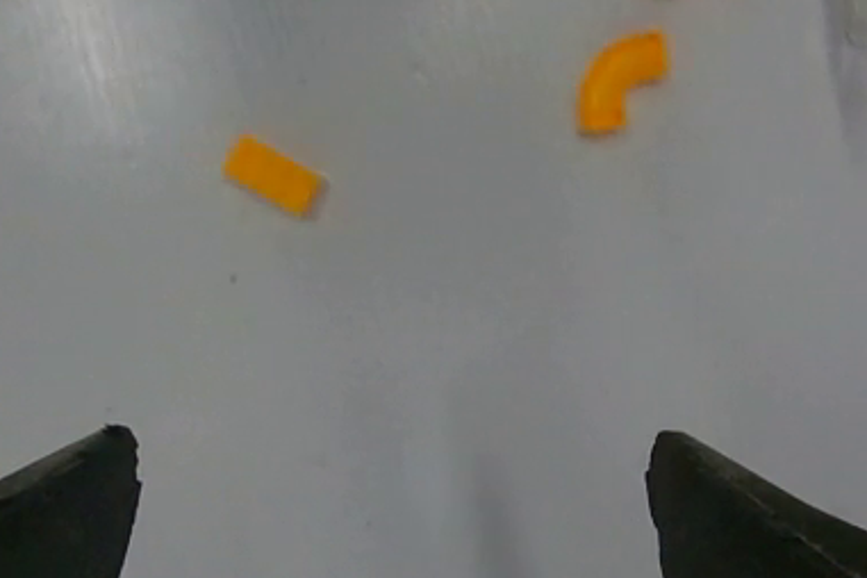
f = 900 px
Moving leftward in the image from the small orange brick at pixel (262, 171), is the gripper heading away from or toward the small orange lego at pixel (638, 60)?
Answer: away from
If this image were mirrored top-to-bottom, would the small orange brick at pixel (262, 171) then be to the right or left of the small orange lego at pixel (638, 60)?
Answer: left
